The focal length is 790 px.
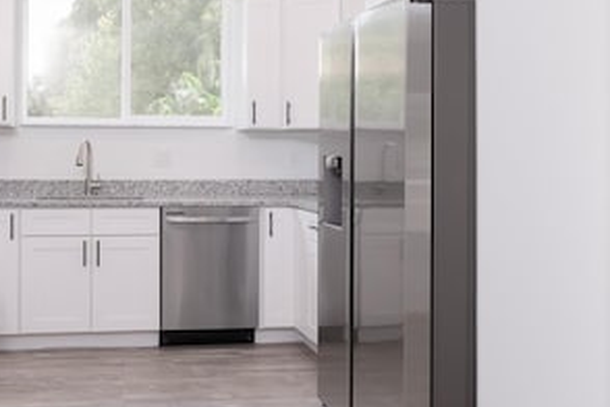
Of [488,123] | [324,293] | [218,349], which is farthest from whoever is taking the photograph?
[218,349]

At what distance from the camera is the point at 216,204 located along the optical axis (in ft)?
15.8

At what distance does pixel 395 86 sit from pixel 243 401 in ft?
5.85

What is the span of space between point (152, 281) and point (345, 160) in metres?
1.90

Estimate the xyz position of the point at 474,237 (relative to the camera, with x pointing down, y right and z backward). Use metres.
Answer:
(0.11, 0.57, -2.84)

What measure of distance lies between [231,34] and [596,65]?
3025mm

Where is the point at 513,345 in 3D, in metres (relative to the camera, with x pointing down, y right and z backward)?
(0.48, 0.71, -2.89)

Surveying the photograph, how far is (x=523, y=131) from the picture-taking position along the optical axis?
2.85 m

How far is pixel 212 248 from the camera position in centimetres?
485

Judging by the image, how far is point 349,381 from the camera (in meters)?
3.37

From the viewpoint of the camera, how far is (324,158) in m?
3.61

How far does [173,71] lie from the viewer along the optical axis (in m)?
5.42

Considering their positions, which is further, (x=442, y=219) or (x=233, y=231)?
(x=233, y=231)

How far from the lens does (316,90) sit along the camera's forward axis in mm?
5196

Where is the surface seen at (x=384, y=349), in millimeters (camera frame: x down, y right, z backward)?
(536, 285, -3036)

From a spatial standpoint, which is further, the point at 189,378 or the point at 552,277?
the point at 189,378

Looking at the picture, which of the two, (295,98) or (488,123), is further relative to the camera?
(295,98)

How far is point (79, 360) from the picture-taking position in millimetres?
4460

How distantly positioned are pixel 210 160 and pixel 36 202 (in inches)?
52.5

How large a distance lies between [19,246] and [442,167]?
110 inches

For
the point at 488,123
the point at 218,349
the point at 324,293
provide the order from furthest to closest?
the point at 218,349
the point at 324,293
the point at 488,123

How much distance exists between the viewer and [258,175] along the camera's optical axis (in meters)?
5.55

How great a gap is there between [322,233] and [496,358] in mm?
1045
